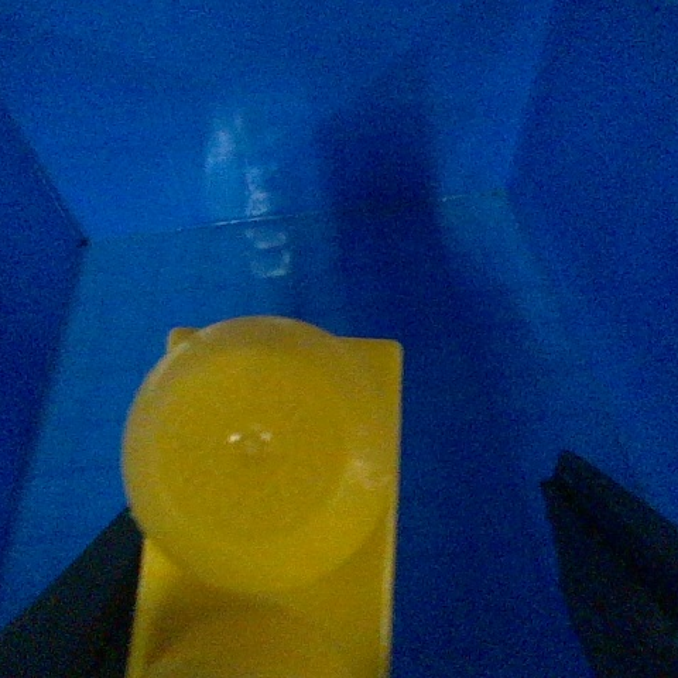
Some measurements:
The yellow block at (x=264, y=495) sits 0.039 meters from the gripper's fingertips.
